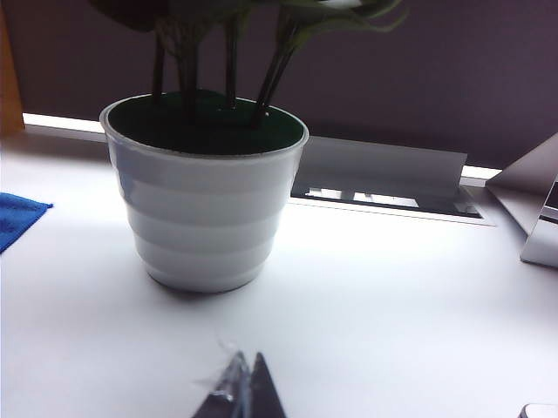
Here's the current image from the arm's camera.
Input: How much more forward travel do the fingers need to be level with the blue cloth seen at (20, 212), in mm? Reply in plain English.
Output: Only counting the approach direction, the blue cloth seen at (20, 212) is forward of the fingertip plane by 294mm.
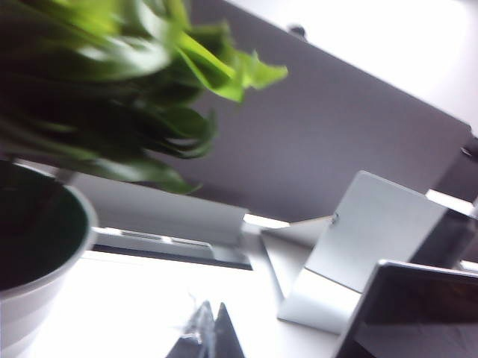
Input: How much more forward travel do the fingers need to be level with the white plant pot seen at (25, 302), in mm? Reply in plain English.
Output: Only counting the approach direction, the white plant pot seen at (25, 302) is forward of the fingertip plane by 77mm.
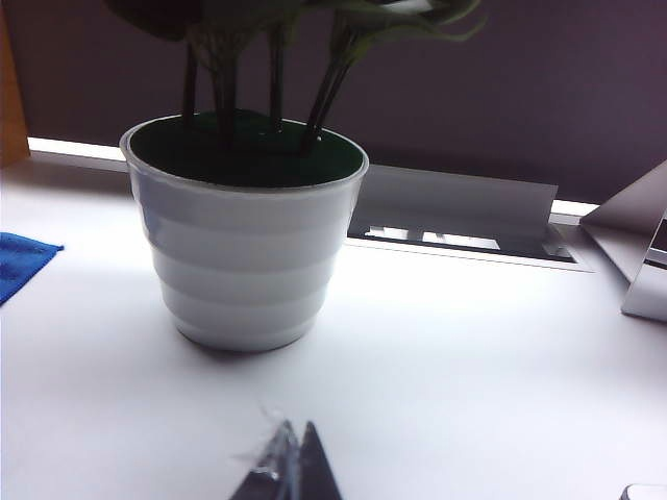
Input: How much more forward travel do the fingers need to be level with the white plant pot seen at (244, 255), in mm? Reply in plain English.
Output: Only counting the approach direction, the white plant pot seen at (244, 255) is forward of the fingertip plane by 185mm.
